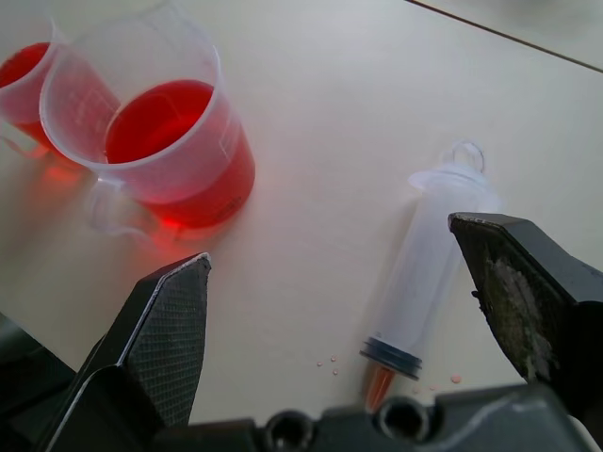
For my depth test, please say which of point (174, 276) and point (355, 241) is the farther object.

Point (355, 241).

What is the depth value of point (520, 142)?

0.253 metres.

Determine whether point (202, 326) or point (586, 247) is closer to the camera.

Point (202, 326).

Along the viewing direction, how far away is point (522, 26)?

0.288 metres.

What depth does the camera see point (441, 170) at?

0.237 metres.

